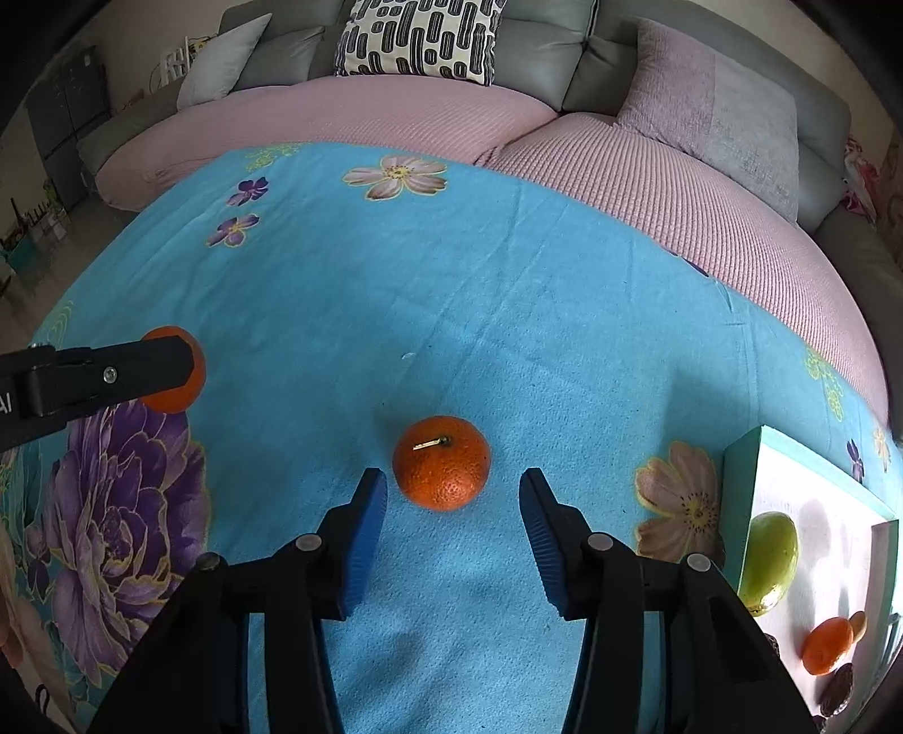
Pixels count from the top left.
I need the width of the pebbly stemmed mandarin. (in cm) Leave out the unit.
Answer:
3.5
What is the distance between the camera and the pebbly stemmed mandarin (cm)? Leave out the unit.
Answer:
11.3
